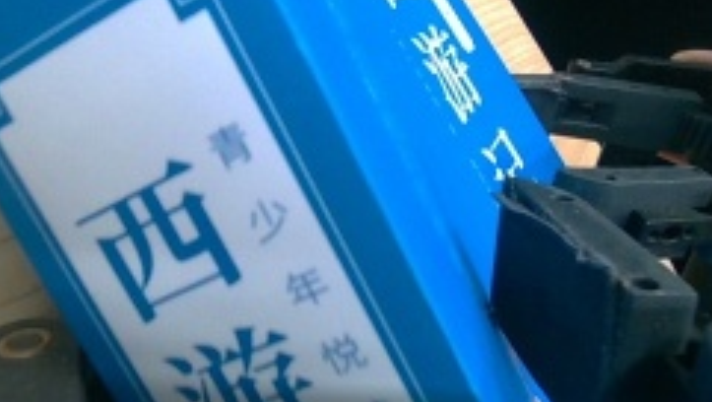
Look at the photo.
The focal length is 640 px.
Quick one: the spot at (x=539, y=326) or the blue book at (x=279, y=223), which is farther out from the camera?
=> The spot at (x=539, y=326).
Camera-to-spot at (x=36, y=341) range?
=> 6.9 centimetres.
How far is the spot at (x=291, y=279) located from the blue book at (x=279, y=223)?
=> 0.6 centimetres.
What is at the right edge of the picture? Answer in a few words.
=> Black robot gripper fingers
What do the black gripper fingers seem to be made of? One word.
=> Plastic
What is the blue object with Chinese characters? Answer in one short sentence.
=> It is a book with a white title panel on its cover.
